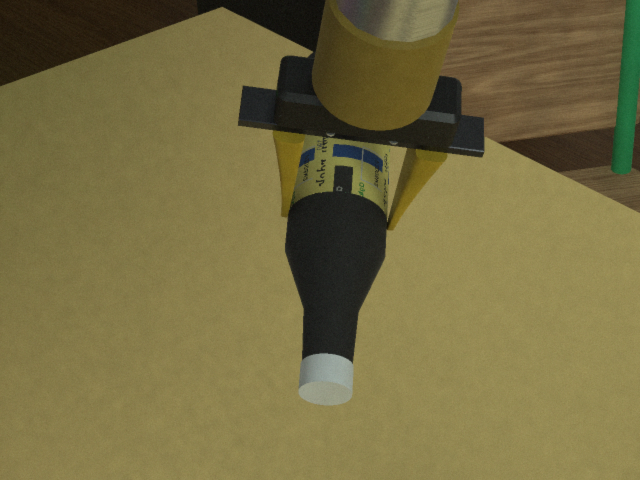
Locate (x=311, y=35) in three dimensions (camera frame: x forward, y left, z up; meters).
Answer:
(2.960, 0.020, 0.475)

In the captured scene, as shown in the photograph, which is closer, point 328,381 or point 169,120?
point 328,381

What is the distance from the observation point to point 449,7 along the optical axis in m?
0.586

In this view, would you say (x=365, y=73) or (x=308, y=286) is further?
(x=308, y=286)

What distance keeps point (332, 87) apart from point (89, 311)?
0.482 meters

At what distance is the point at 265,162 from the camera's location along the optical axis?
1.237m

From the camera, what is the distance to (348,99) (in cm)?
62.8

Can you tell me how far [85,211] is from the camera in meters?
1.180

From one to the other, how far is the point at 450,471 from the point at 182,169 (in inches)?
18.93

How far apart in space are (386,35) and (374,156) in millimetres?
187

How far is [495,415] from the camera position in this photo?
36.13 inches

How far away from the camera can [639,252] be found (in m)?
1.076

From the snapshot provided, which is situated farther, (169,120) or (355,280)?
(169,120)

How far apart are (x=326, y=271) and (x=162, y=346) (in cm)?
31.4

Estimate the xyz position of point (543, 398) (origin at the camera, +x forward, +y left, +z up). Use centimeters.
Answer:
(93.0, -16.3, -11.6)

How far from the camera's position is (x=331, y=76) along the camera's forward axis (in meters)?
0.626

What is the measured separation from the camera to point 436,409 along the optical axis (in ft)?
3.040

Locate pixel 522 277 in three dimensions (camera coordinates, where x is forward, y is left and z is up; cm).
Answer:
(105.6, -16.8, -3.1)

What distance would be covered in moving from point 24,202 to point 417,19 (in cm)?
70.4

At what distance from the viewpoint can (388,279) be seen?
106.4cm

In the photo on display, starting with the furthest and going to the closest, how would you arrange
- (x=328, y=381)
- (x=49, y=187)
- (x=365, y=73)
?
(x=49, y=187), (x=328, y=381), (x=365, y=73)

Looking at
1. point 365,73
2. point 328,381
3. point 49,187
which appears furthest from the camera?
point 49,187
